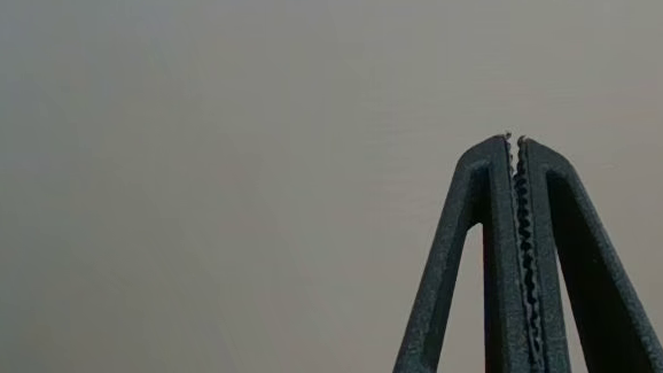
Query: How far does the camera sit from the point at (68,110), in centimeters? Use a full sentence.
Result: The distance from the camera to the point at (68,110) is 57.2 cm.
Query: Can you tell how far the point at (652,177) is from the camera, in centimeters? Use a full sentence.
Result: Relative to the camera, the point at (652,177) sits at a depth of 52.5 cm.
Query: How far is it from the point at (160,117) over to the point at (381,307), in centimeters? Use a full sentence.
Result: The distance separating the point at (160,117) and the point at (381,307) is roughly 23.0 cm.
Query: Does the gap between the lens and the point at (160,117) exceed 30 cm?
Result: Yes.
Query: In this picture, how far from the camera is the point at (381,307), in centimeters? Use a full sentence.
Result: The point at (381,307) lies at roughly 61.7 cm from the camera.
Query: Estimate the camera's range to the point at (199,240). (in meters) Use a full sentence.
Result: Measured from the camera, the point at (199,240) is 0.610 m away.
